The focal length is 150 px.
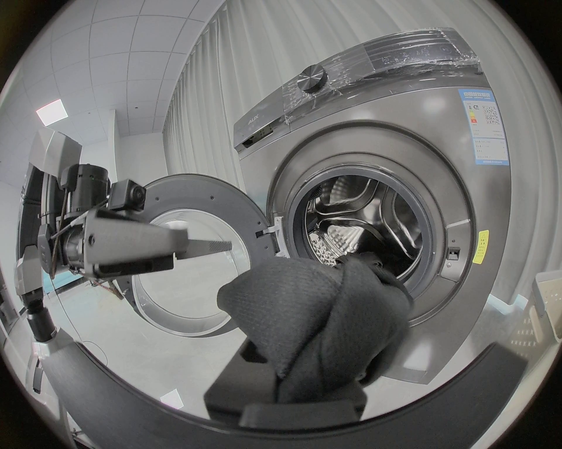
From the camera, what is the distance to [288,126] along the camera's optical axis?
0.937ft

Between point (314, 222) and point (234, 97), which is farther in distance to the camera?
point (234, 97)

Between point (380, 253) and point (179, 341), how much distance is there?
1019 mm

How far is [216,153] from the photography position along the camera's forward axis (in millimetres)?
1287

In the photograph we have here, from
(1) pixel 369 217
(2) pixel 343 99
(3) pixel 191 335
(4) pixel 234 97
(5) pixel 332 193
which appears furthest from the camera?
(4) pixel 234 97

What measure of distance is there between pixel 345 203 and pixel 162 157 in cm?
421.9

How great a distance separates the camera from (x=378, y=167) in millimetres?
211

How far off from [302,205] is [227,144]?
1110mm

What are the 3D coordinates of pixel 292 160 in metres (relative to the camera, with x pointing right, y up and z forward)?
(0.024, 0.139, 0.317)

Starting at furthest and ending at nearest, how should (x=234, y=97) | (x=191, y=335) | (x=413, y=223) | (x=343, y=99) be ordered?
1. (x=234, y=97)
2. (x=413, y=223)
3. (x=191, y=335)
4. (x=343, y=99)

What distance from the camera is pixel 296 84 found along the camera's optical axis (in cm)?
24.2

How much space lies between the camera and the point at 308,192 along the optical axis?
0.322 metres

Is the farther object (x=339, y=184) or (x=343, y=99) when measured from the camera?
(x=339, y=184)

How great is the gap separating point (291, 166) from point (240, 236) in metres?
0.203

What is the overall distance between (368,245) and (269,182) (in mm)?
425

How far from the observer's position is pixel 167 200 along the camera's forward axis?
11.44 inches

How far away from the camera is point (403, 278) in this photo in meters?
0.271

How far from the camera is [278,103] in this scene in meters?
0.280

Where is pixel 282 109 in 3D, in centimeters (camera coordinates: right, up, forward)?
(0.1, 24.3, 27.6)

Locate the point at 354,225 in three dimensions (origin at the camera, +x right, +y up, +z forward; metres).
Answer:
(0.277, -0.004, 0.551)

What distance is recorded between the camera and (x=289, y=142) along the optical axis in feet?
0.986

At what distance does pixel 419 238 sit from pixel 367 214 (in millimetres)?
202
